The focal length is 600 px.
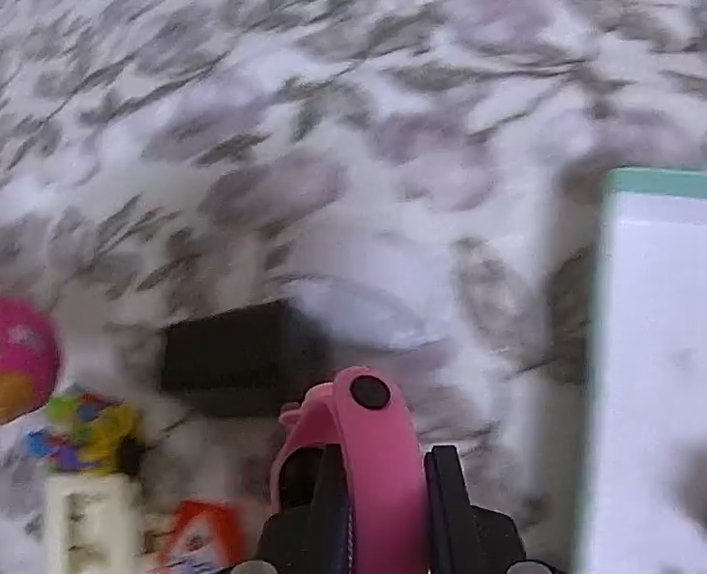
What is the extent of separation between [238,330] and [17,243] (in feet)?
0.63

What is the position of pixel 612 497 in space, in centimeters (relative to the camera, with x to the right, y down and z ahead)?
(8.5, 6.9, 17.4)

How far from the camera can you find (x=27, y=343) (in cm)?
15.6

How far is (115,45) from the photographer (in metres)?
0.38

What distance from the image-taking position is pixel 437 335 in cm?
21.9

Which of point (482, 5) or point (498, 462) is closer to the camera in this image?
point (498, 462)

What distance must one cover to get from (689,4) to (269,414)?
1.013 ft

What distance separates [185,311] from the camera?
25.2 centimetres

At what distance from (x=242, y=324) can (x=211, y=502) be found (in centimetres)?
6.3

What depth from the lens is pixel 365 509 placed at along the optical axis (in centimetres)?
9.9

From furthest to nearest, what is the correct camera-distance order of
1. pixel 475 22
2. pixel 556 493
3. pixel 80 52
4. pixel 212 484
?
pixel 80 52
pixel 475 22
pixel 212 484
pixel 556 493

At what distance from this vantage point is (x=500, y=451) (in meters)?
0.19

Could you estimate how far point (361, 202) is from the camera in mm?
256

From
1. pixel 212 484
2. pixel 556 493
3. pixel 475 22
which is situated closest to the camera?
pixel 556 493

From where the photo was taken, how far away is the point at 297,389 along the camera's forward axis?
19.6cm

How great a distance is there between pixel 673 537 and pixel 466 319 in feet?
0.36

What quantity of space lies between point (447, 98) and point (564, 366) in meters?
0.14

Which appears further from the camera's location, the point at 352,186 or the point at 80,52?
the point at 80,52

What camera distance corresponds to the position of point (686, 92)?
0.24 metres

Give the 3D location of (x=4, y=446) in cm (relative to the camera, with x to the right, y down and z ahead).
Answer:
(-16.7, 7.4, 24.1)

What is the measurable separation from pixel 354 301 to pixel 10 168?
27.4 centimetres

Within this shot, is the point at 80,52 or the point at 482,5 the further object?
the point at 80,52

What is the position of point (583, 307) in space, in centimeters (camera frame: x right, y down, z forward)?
(8.5, 0.7, 21.0)
